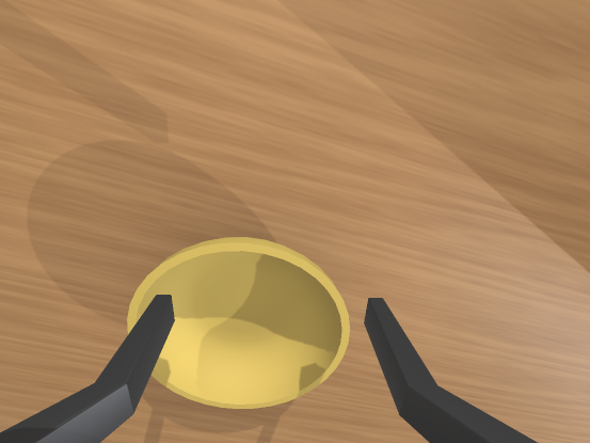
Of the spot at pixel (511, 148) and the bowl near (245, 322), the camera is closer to the spot at pixel (511, 148).
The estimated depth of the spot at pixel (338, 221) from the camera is 120 millimetres.
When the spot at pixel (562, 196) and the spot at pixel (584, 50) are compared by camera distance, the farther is the spot at pixel (562, 196).
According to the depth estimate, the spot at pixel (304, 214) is 118 millimetres from the camera.
